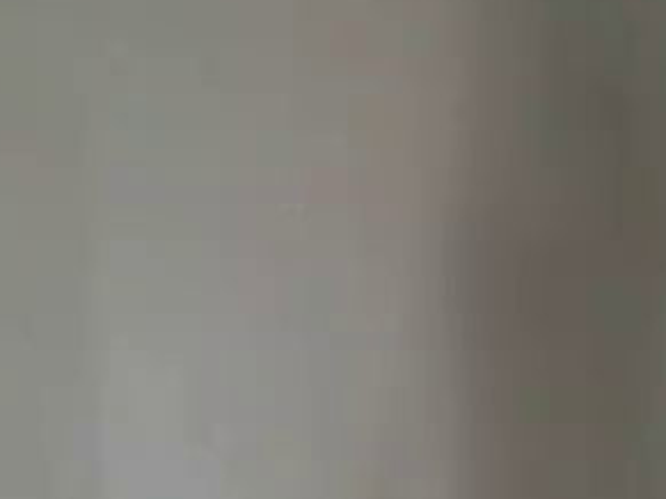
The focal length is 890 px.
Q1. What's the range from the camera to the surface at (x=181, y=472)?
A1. 57.5 centimeters

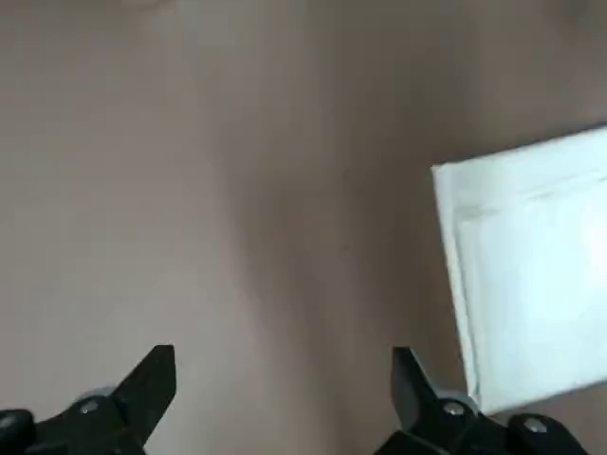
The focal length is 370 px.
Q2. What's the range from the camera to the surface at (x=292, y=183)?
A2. 35.4 centimeters

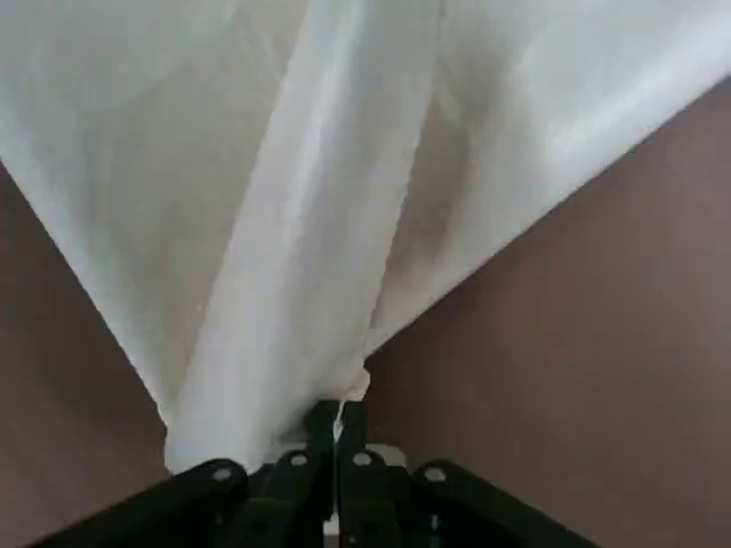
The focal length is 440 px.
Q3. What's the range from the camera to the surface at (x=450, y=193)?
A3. 18.6 centimeters

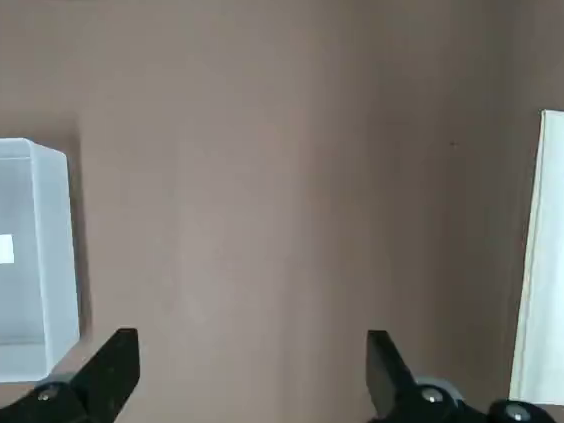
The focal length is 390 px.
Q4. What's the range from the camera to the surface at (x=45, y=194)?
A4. 51.8 centimeters

